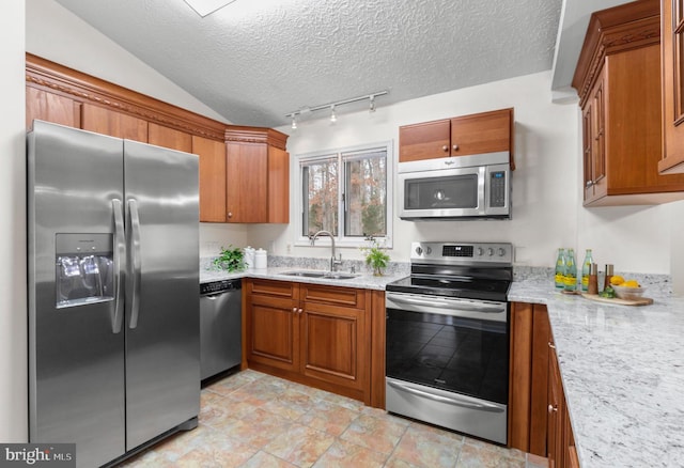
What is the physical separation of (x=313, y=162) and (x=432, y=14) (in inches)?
72.4

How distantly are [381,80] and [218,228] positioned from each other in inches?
87.4

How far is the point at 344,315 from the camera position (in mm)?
2568

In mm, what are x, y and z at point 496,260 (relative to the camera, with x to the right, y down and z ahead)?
(1188, 201, 2596)

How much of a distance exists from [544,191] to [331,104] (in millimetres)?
1945

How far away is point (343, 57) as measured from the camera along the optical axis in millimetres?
2592

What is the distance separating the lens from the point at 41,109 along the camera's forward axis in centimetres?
218

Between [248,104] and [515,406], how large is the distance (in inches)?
132

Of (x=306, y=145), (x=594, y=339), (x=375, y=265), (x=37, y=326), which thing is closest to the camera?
(x=594, y=339)

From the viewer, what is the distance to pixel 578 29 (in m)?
1.77

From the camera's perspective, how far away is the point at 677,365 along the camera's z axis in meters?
0.95

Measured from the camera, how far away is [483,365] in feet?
6.66

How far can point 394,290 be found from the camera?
2.33 meters

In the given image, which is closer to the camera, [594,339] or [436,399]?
[594,339]

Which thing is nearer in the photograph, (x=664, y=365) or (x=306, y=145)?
(x=664, y=365)

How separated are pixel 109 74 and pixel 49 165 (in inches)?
67.9

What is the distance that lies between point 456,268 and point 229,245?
2433mm

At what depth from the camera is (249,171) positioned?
11.2 feet

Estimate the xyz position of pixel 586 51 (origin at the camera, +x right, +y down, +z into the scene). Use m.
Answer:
(1.38, -1.03, 1.91)

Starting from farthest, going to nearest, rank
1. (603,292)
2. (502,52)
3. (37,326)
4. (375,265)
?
(375,265) → (502,52) → (603,292) → (37,326)

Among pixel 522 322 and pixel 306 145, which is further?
pixel 306 145

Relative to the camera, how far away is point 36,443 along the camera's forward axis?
1552 mm

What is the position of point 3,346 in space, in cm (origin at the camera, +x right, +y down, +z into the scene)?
(-151, 50, 150)
